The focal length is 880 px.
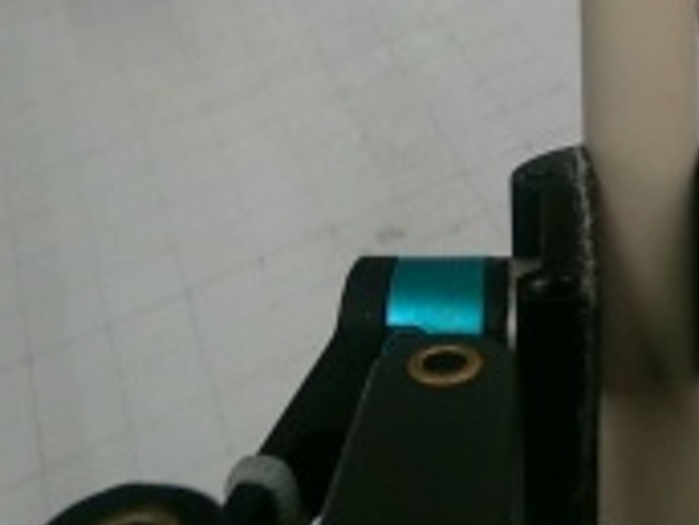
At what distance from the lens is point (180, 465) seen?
25.7 centimetres

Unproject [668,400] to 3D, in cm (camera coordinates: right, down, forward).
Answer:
(3.7, 1.7, 10.0)

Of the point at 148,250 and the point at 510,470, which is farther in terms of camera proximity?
the point at 148,250

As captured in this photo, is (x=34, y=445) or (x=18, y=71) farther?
(x=18, y=71)

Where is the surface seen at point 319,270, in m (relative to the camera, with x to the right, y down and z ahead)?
(-0.008, 0.002, 0.280)

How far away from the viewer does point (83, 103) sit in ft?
1.177

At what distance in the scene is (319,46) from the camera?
34.7cm

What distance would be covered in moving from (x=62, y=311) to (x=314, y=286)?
0.079 m

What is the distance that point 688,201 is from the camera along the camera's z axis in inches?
3.81

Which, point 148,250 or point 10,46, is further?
point 10,46

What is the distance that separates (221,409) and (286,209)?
0.070 m

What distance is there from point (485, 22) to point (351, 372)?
276mm

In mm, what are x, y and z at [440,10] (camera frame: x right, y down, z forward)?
(36, -99, 343)

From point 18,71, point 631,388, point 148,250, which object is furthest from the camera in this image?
point 18,71

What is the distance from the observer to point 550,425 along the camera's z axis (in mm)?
77

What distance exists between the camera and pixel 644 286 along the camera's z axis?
0.099m

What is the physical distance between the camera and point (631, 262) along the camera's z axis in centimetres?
9.8

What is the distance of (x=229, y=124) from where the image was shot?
33.1cm

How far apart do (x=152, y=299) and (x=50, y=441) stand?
0.156 feet

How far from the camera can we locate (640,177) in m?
0.095

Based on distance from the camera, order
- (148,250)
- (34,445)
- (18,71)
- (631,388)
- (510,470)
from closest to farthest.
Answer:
(510,470), (631,388), (34,445), (148,250), (18,71)

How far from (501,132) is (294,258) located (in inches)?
3.16
